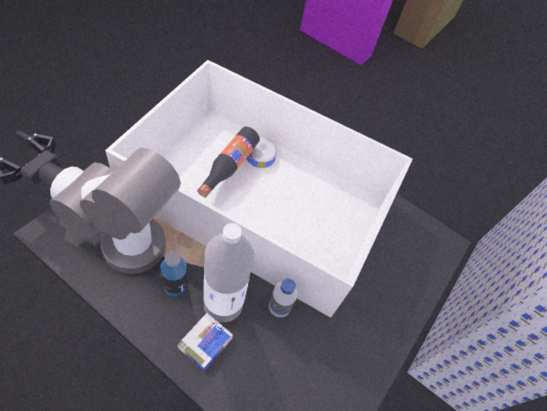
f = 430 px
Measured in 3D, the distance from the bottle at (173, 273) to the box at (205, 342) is 6.1 in.
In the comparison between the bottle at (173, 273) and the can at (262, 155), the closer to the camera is the bottle.
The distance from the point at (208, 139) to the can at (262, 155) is 6.8 in.
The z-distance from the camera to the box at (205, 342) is 34.4 in.
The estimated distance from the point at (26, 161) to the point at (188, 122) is 54.8 in.
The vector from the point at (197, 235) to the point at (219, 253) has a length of 11.8 in.
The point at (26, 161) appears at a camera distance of 85.5 in.
